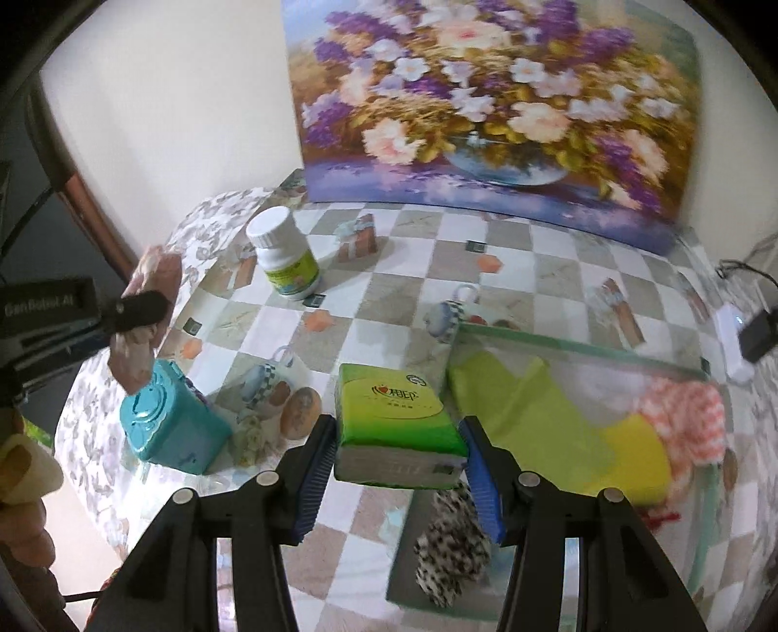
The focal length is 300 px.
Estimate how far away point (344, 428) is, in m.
0.09
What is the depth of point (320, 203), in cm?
45.1
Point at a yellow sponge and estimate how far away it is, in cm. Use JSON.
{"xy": [636, 466], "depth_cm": 13.9}
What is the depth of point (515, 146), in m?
0.30
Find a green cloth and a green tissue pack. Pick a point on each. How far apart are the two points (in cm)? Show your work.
Green cloth: pixel (528, 417), depth: about 21.2 cm
Green tissue pack: pixel (398, 437), depth: about 9.3 cm
Difference across the image: about 10.7 cm
Depth difference = 21.2 - 9.3 = 11.9 cm
Straight-line distance = sqrt(difference across the image^2 + depth difference^2) = sqrt(10.7^2 + 11.9^2) = 16.0 cm
